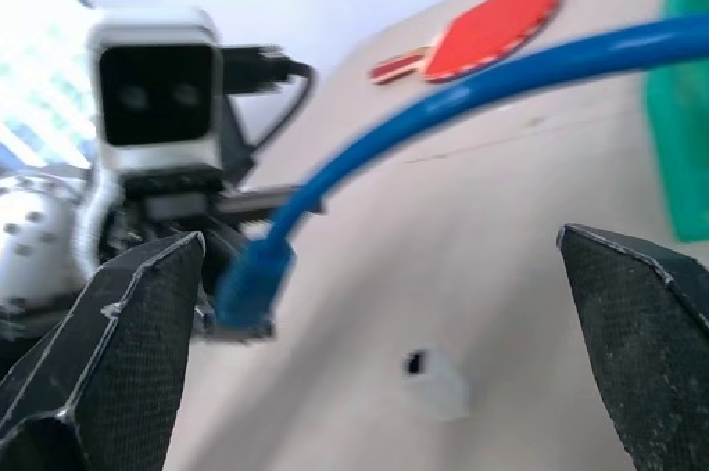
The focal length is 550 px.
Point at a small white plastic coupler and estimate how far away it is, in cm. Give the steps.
Pixel: (437, 381)
Edge pixels: (411, 352), (464, 418)
Size in the image = √((464 - 411)² + (418 - 352)²) = 85 px
Actual size ≈ 3.6 cm
Distance from the camera = focal length · actual size / size in the image = 550 · 3.6 / 85 = 23.3 cm
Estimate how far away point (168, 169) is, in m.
0.21
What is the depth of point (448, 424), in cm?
24.2
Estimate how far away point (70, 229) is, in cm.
26.9
